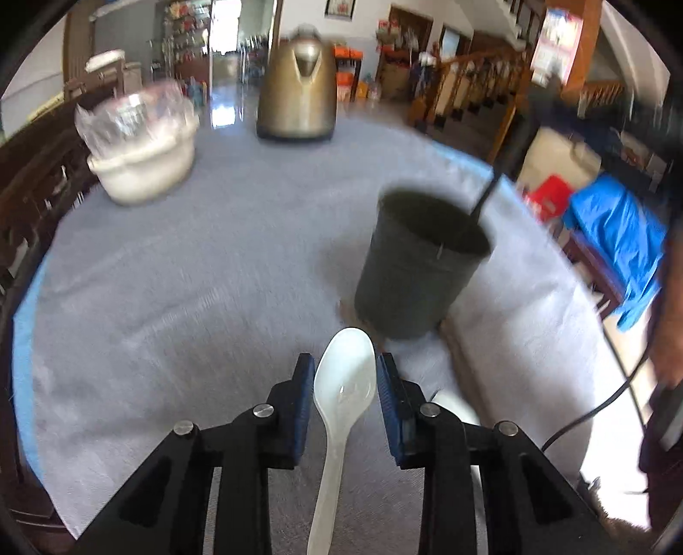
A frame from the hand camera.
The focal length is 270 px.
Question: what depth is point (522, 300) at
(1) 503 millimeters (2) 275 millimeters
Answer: (2)

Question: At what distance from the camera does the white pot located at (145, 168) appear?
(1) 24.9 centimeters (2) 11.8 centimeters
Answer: (1)

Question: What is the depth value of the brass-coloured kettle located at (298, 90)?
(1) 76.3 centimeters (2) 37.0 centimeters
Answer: (2)

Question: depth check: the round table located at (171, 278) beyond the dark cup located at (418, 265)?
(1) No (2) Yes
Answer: (2)

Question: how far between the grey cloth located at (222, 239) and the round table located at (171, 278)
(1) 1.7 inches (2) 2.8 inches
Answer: (2)

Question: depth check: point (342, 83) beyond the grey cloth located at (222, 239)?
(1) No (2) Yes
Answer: (2)

